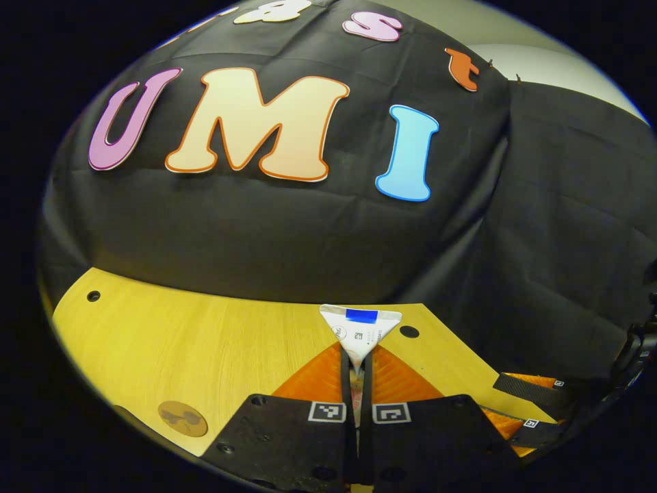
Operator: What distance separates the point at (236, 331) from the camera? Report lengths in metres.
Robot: 0.40 metres
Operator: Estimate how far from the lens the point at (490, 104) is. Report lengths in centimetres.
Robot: 45 centimetres
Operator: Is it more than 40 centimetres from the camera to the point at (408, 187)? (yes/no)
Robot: yes
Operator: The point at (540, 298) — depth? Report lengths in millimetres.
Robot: 449 millimetres
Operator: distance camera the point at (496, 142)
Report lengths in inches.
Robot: 20 inches
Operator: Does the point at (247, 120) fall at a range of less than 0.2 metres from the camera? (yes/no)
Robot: no
